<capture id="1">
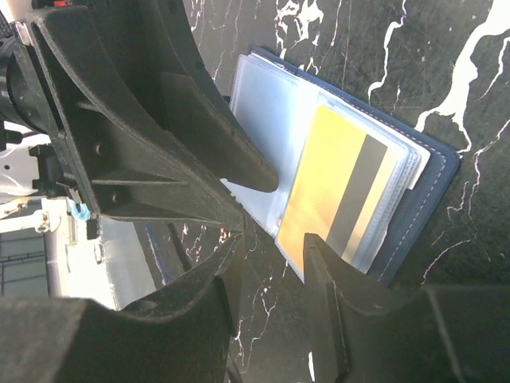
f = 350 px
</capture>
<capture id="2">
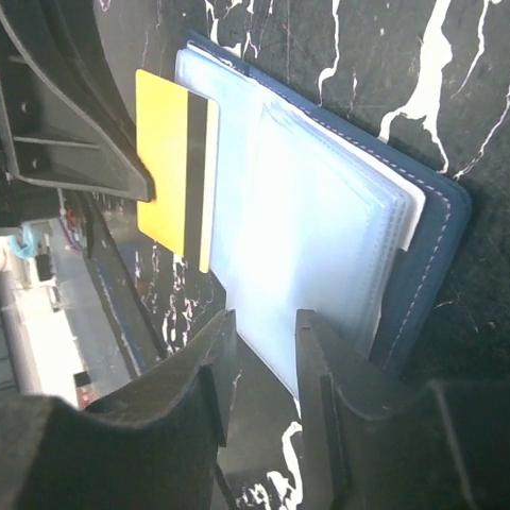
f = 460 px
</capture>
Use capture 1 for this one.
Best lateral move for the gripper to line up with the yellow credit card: right.
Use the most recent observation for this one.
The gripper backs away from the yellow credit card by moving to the right.
